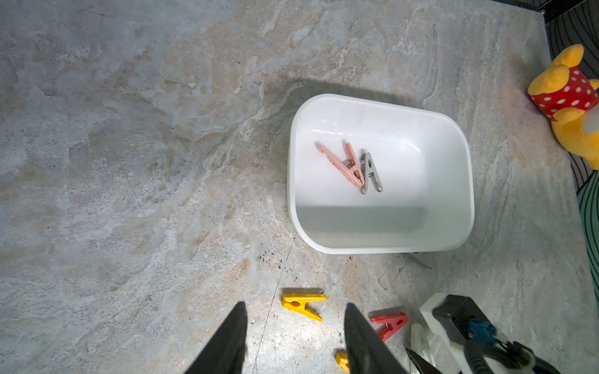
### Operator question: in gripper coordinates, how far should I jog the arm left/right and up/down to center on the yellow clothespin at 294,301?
left by 0.2 cm, then down by 14.7 cm

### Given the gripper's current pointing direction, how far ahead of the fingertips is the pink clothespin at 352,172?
20.8 cm

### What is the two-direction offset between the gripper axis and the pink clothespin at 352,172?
right by 7.9 cm, then down by 2.2 cm

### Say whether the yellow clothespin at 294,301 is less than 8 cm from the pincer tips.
no

